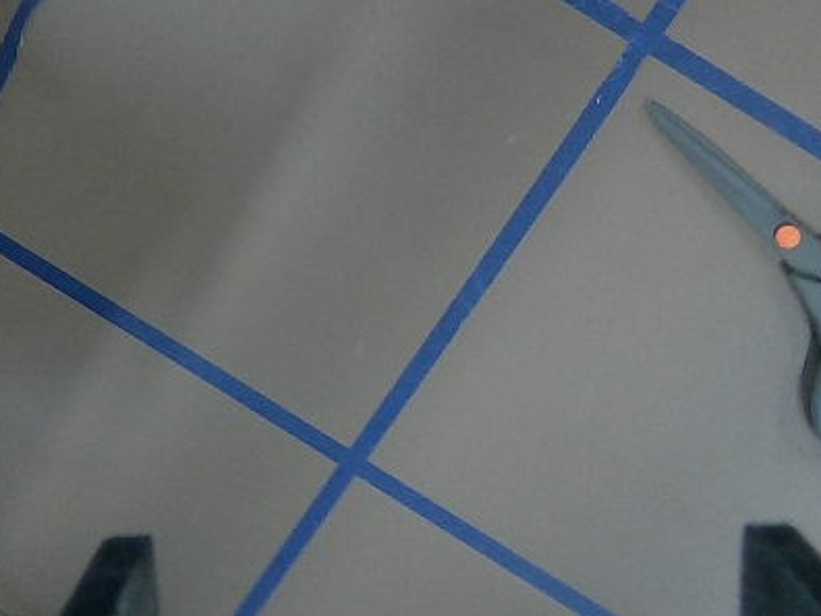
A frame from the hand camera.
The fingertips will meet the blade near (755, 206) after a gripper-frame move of 14.9 cm to the right, 2.9 cm up and 25.5 cm forward.
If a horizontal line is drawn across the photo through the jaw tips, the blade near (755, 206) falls above it.
